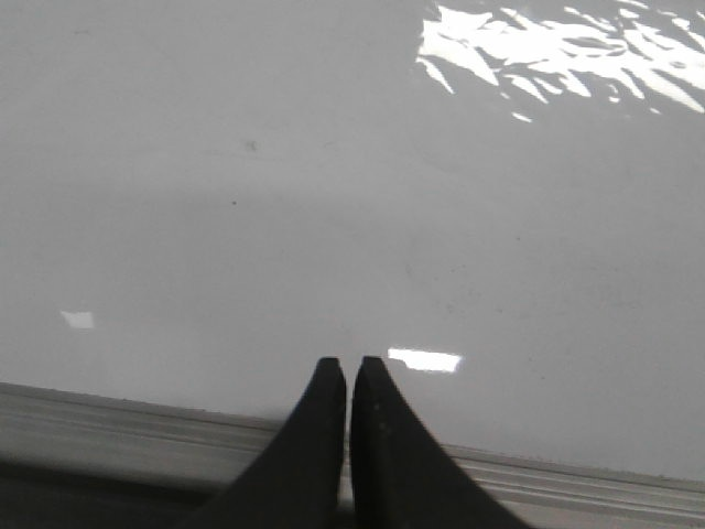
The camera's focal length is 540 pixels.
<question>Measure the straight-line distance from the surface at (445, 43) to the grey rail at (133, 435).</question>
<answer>About 149 mm.</answer>
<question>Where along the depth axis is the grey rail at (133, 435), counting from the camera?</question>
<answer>About 159 mm.</answer>
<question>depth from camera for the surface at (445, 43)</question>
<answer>About 168 mm.</answer>
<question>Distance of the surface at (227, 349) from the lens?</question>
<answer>About 162 mm.</answer>
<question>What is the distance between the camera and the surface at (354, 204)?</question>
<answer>About 164 mm.</answer>
